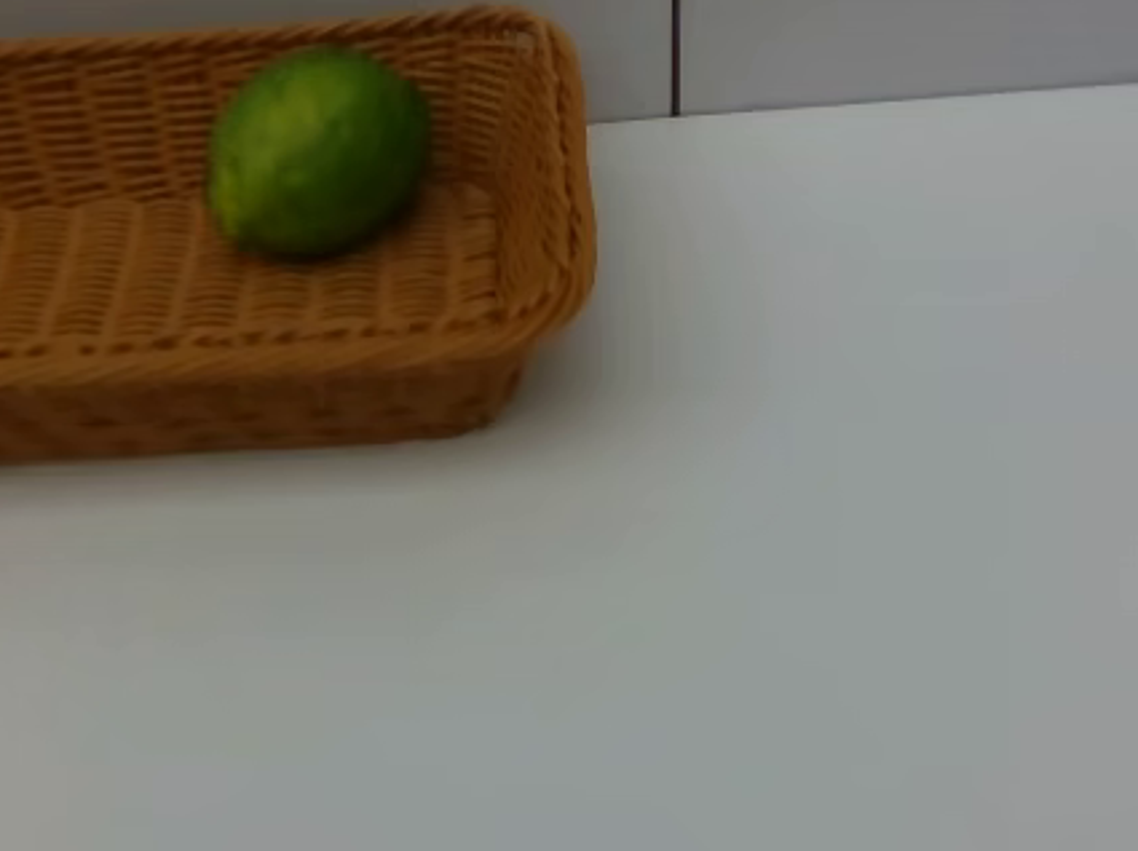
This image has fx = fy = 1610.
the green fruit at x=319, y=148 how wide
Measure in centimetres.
8 centimeters
